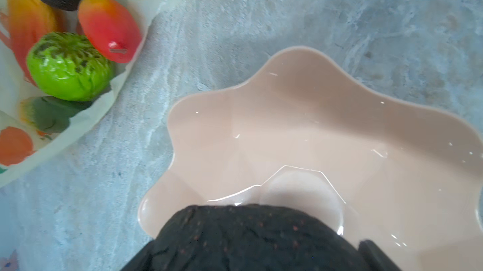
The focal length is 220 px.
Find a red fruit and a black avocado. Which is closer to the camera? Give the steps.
Red fruit: pixel (110, 28), depth ≈ 21.4 cm
Black avocado: pixel (248, 265), depth ≈ 6.5 cm
Depths: 6.5 < 21.4
Closer to the camera: black avocado
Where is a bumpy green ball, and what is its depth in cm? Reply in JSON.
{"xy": [70, 71], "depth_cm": 22.4}
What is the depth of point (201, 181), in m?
0.217
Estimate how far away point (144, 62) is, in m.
0.260
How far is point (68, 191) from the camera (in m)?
0.340
